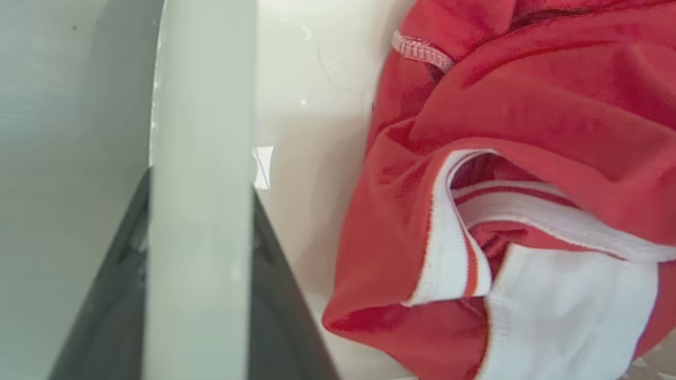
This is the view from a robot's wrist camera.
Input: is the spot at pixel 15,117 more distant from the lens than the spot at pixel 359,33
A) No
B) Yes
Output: A) No
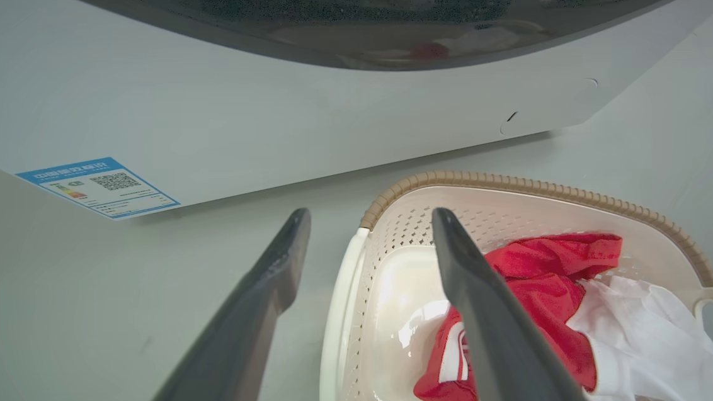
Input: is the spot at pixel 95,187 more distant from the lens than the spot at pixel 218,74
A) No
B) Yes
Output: B) Yes
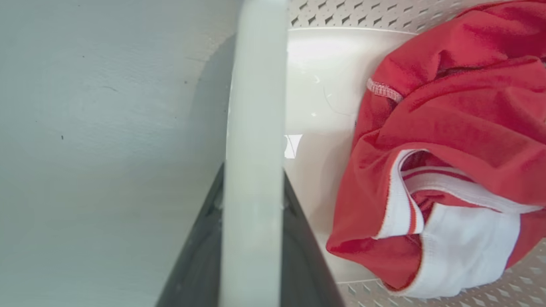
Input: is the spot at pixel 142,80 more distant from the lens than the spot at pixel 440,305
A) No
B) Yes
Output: A) No
